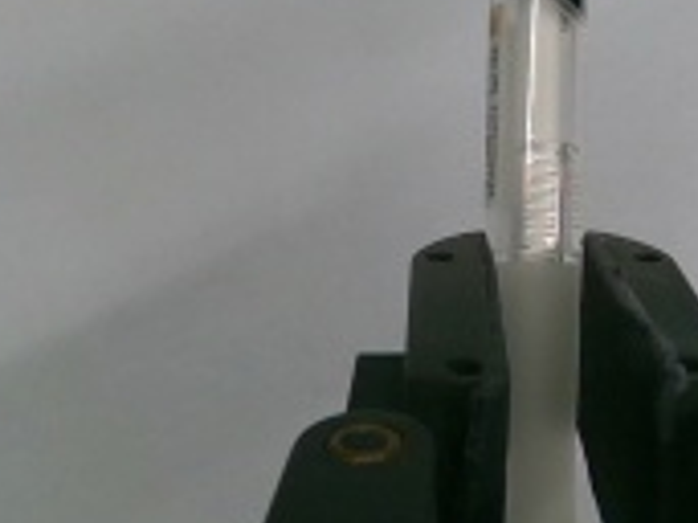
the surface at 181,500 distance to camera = 16 cm
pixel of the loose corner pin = no loose corner pin visible
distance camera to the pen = 10 cm
